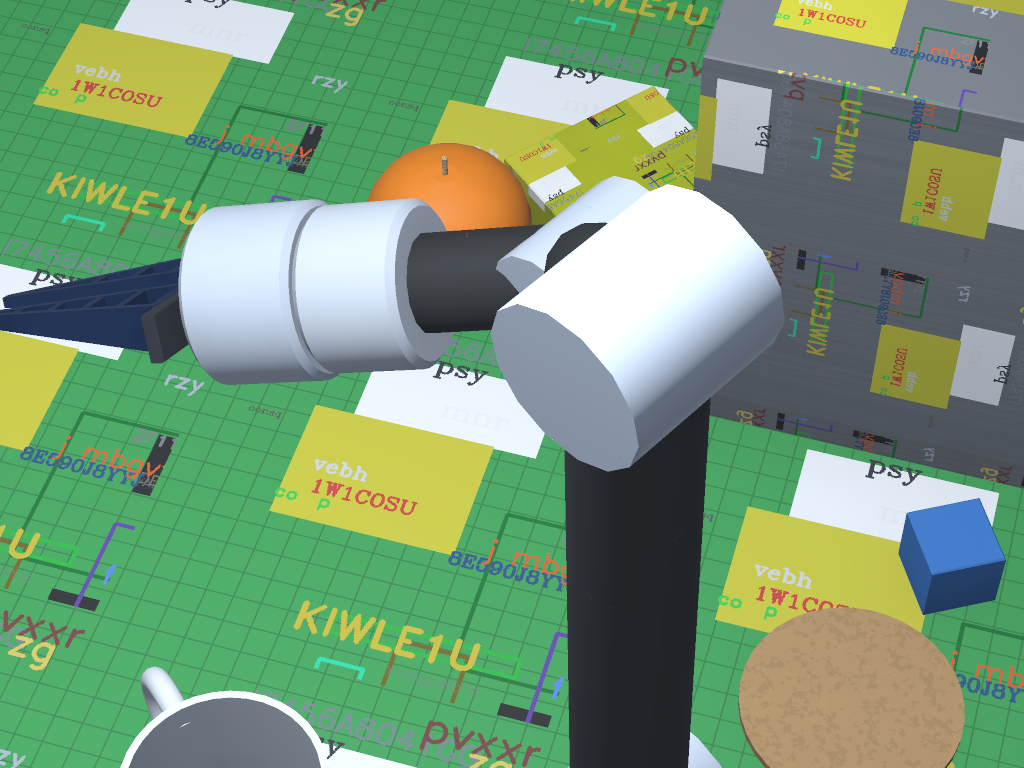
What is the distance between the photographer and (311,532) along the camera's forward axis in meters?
1.049

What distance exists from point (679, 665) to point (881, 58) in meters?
0.294

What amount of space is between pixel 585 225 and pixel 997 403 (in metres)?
0.246

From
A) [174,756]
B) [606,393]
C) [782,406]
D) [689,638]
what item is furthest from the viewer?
[782,406]

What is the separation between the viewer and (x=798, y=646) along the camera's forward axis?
1.005m

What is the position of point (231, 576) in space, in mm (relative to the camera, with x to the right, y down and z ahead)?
(-122, 84, 1035)

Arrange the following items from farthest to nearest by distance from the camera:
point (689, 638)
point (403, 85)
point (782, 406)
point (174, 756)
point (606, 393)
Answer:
point (403, 85), point (782, 406), point (174, 756), point (689, 638), point (606, 393)

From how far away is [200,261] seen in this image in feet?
3.074

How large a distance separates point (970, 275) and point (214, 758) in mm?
360

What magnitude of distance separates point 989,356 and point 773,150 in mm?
138

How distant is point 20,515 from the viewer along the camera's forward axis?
1.056 meters

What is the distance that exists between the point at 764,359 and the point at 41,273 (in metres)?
0.355

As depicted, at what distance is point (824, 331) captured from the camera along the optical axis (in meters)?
1.015

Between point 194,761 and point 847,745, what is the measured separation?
0.266 metres

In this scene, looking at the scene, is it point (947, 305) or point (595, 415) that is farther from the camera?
point (947, 305)

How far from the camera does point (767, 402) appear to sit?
1065 millimetres

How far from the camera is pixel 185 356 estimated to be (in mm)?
1111

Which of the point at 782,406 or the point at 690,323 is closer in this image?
the point at 690,323

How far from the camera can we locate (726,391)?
106.8 centimetres

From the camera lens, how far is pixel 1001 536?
1043mm

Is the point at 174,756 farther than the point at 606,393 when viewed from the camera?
Yes

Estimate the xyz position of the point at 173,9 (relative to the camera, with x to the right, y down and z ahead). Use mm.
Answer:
(-179, -198, 1254)

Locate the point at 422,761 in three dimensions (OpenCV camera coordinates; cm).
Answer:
(-3.7, 15.6, 97.8)
